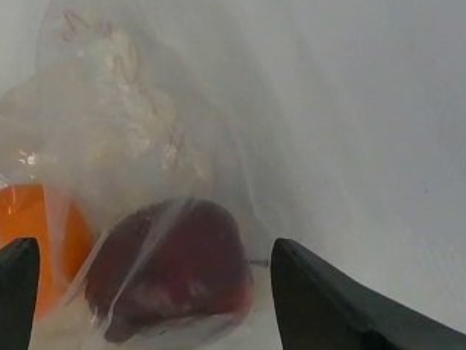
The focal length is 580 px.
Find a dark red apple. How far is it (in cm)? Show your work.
Pixel: (169, 278)
Opposite edges: (90, 303), (243, 252)
Size in the image = √((243 - 90)² + (303 - 252)²) = 161 px
Physical size ≈ 8.3 cm
Depth = focal length · physical size / size in the image = 580 · 8.3 / 161 = 29.9 cm
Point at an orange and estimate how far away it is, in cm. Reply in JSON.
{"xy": [38, 213], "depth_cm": 30.7}
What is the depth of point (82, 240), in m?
0.32
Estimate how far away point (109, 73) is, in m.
0.38
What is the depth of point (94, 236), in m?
0.33
